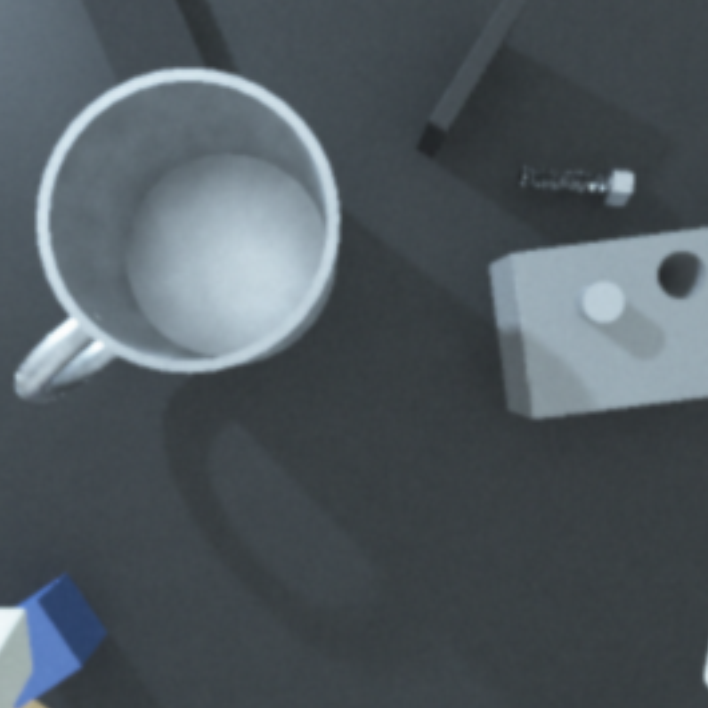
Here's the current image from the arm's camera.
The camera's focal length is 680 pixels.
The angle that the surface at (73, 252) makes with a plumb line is 0°.
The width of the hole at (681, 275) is 0.017 meters.
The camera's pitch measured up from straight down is 2°.
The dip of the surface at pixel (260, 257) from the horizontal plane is 0°.
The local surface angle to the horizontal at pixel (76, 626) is 90°.
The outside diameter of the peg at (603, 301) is 0.013 meters.
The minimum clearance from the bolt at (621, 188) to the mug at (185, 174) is 0.072 meters.
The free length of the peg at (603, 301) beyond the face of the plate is 0.008 meters.
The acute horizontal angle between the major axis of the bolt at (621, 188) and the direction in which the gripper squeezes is 6°.
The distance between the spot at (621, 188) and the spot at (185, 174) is 0.163 meters.
